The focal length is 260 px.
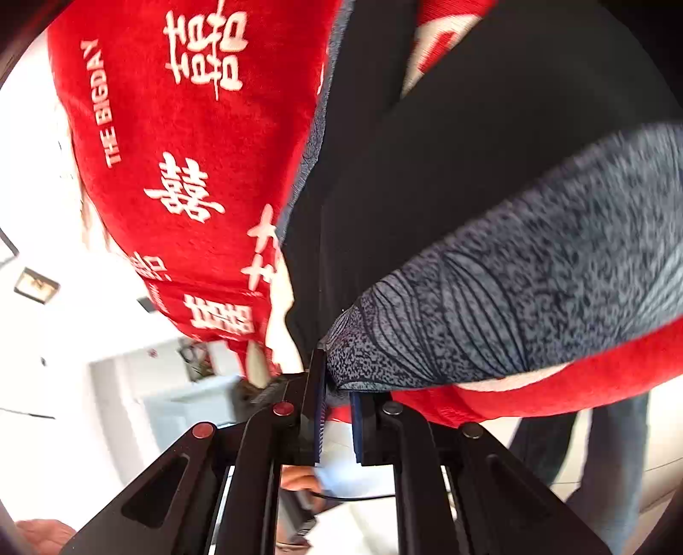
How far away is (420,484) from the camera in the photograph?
48 millimetres

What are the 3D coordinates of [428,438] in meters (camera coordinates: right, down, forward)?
(0.027, 0.042, 0.064)

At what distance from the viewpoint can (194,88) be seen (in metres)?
0.294

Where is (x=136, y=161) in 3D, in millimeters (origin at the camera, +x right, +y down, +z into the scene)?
(-442, -286, 405)

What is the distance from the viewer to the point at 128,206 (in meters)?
0.513

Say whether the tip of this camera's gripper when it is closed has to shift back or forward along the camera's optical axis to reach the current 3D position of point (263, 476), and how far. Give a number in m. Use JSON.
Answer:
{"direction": "back", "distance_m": 0.077}

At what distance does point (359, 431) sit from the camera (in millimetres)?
78

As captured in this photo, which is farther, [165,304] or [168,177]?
[165,304]

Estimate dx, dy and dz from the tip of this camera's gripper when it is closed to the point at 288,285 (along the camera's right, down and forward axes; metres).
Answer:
(-0.094, -0.046, 0.385)

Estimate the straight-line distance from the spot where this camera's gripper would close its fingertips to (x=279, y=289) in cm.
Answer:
47.2

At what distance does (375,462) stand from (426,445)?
0.019 m

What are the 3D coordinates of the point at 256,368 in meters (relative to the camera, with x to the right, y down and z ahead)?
(-0.445, 0.435, 1.381)

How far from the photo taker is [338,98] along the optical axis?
0.218 meters

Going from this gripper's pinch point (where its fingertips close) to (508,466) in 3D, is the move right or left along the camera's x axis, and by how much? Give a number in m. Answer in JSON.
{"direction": "right", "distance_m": 0.047}

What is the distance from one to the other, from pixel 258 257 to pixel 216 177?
30.5 centimetres

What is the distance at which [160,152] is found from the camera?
40.0 cm

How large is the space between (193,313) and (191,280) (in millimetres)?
400

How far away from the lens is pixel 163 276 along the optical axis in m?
0.843

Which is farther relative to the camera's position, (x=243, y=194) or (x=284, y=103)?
(x=243, y=194)

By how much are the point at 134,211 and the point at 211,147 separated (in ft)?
1.113

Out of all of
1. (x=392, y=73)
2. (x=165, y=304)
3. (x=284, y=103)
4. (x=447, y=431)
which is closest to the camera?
(x=447, y=431)

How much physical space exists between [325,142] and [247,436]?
0.306m

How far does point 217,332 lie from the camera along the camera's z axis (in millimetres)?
1421

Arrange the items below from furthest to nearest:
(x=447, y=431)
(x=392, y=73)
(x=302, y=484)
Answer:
(x=302, y=484) > (x=392, y=73) > (x=447, y=431)

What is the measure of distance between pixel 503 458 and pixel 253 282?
0.899 m

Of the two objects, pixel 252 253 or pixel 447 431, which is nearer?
pixel 447 431

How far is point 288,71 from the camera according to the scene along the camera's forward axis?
27.6 centimetres
